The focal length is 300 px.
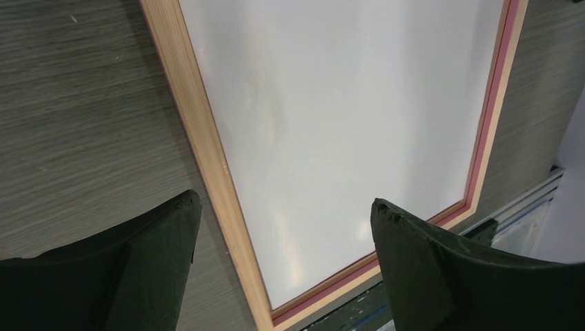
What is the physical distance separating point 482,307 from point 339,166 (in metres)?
0.22

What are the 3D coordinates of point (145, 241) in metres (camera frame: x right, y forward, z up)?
(-0.046, 0.092, -0.024)

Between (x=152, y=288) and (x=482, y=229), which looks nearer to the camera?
(x=152, y=288)

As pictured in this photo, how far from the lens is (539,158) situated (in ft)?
1.66

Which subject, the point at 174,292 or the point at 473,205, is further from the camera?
the point at 473,205

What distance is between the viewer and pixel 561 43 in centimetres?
38.1

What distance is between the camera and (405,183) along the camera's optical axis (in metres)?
0.34

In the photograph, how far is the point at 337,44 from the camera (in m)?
0.23

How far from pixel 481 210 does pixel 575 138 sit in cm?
24.5

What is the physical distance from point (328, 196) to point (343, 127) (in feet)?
0.23

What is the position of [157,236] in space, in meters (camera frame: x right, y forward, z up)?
(-0.046, 0.100, -0.024)

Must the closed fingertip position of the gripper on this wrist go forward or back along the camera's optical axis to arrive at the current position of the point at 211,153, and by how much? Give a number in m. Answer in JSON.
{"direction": "forward", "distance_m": 0.047}

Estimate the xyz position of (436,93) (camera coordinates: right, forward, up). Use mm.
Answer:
(147, 302, 74)

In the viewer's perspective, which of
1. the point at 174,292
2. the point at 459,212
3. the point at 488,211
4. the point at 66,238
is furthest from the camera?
the point at 488,211

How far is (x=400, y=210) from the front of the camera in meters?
0.12

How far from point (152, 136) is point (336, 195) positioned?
6.98 inches

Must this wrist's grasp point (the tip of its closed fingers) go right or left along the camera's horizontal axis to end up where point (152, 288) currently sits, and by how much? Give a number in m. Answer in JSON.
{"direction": "left", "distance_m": 0.043}

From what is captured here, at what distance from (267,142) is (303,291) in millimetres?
191

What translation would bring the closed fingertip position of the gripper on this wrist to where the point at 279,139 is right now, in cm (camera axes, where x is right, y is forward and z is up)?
(-0.7, 8.8, 3.9)

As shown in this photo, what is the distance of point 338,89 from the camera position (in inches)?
9.60

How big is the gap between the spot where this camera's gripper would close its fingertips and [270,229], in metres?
0.13

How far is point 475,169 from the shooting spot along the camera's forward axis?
0.39 m

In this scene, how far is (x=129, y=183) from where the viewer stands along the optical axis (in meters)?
0.20

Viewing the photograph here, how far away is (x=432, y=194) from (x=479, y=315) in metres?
0.34

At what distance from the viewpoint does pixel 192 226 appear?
13.6 centimetres

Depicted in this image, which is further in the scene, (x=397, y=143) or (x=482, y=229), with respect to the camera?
(x=482, y=229)

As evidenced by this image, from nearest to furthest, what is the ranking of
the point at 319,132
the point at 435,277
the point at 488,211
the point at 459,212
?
the point at 435,277
the point at 319,132
the point at 459,212
the point at 488,211
